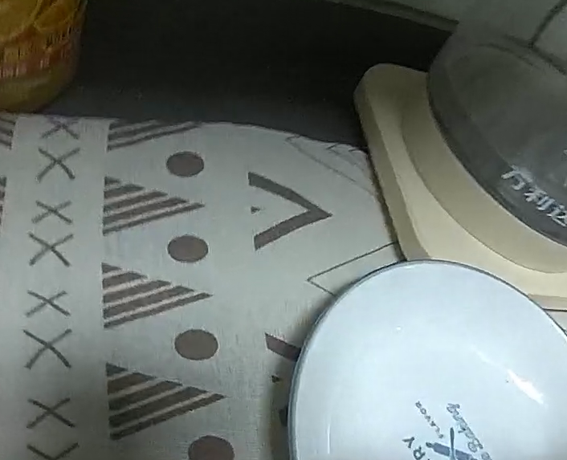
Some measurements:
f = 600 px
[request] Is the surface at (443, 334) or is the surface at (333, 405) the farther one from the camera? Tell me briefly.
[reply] Probably the surface at (443, 334).
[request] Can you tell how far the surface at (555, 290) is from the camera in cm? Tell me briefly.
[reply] I'd estimate 30.6 centimetres.
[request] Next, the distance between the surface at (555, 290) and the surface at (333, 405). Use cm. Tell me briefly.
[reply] 15.5 centimetres
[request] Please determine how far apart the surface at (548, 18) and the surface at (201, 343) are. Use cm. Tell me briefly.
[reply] Straight line: 20.3 centimetres.
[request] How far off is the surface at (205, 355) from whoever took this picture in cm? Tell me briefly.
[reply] Its depth is about 23.9 centimetres.
